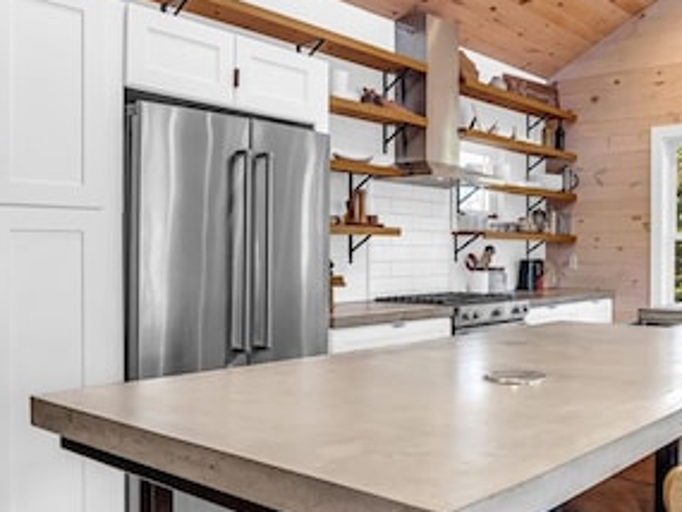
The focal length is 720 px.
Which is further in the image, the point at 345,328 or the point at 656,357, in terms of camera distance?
the point at 345,328

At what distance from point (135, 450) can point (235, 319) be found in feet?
5.66

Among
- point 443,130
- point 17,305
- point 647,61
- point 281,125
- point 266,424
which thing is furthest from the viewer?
point 647,61

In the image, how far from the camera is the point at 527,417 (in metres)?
1.16

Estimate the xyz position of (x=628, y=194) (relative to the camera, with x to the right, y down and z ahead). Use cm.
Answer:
(221, -47, 523)

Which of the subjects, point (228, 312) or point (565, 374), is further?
point (228, 312)

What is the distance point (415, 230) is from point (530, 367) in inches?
120

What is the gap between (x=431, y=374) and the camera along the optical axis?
1.63 metres

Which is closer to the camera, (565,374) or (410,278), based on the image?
(565,374)

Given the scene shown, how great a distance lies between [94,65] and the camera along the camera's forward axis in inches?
104

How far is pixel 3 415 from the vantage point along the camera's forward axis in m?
2.47

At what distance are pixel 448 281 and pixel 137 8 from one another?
283 cm

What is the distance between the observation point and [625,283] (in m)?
5.25

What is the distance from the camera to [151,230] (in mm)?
2729

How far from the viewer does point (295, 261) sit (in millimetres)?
3112

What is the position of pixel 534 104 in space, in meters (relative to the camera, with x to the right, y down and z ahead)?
(1.47, -1.14, 5.23)

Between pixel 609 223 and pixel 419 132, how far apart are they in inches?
78.8

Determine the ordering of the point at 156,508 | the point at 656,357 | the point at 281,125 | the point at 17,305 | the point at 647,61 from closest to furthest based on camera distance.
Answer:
the point at 156,508 < the point at 656,357 < the point at 17,305 < the point at 281,125 < the point at 647,61

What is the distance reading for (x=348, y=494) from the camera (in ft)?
2.76

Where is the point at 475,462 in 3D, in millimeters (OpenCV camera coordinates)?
(177, 269, 913)

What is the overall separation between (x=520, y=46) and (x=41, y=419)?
462cm

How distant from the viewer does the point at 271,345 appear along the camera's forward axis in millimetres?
3023

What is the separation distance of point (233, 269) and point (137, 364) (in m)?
0.49
